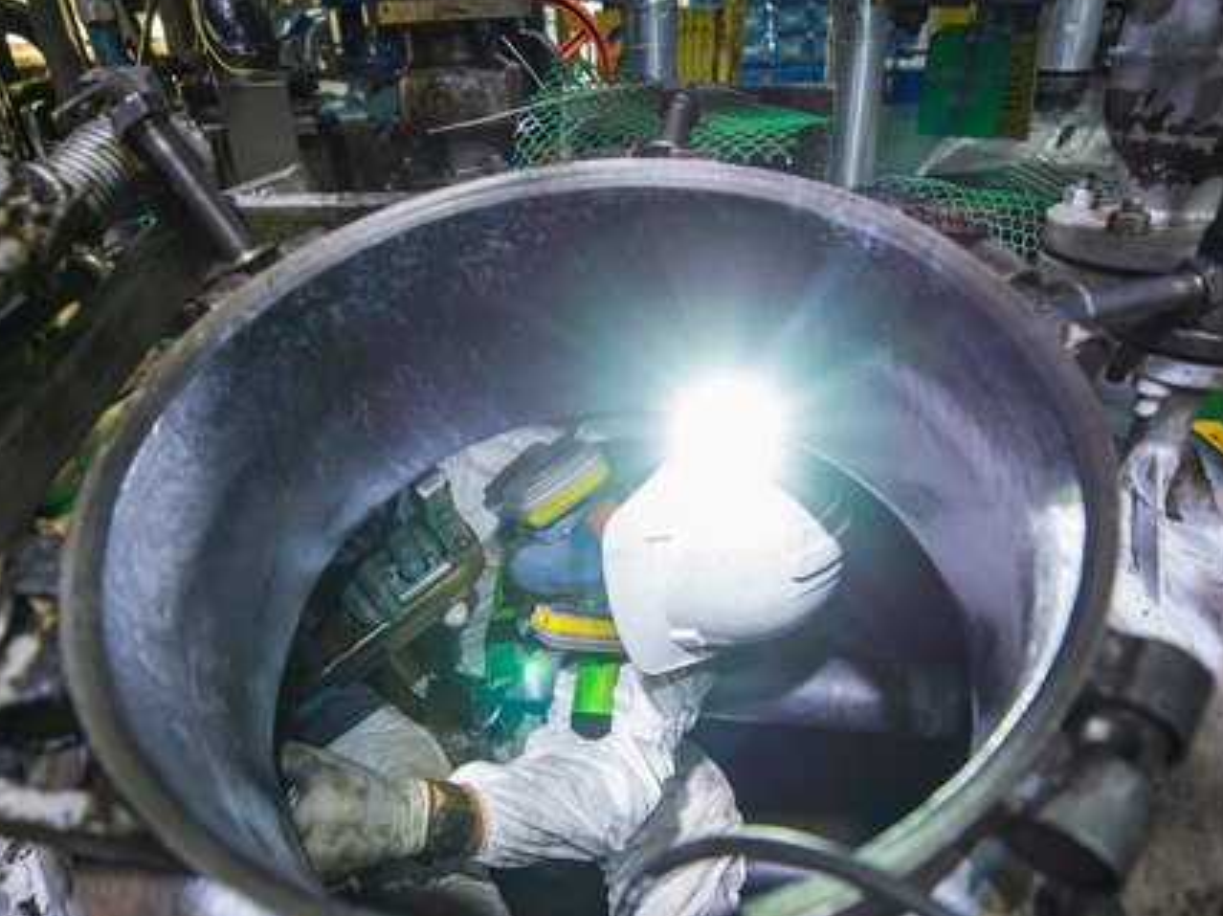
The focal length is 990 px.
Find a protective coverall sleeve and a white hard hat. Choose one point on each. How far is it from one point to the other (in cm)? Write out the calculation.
Protective coverall sleeve: pixel (587, 773), depth ≈ 97.5 cm
White hard hat: pixel (713, 567), depth ≈ 94.5 cm
Gap in the image plane ≈ 23.7 cm
Depth gap = 97.5 - 94.5 = 3.0 cm
Straight-line distance = √(gap in the image plane² + depth gap²) = √(23.7² + 3.0²) = 23.9 cm
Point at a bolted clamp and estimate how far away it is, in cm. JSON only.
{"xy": [1109, 788], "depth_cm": 46.0}
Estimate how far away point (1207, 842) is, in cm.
57.7
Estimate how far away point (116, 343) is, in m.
0.726
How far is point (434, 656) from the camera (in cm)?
115.2
